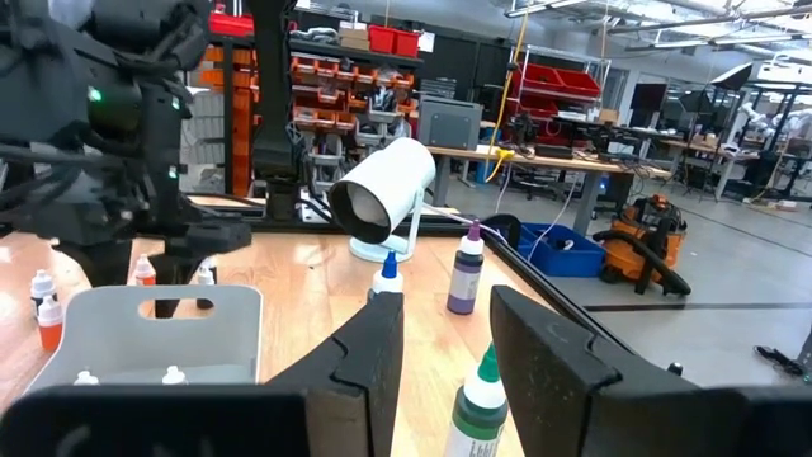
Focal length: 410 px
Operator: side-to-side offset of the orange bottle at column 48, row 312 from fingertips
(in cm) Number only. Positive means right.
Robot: -32.1
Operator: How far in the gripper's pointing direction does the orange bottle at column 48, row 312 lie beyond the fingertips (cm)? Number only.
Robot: 20.8
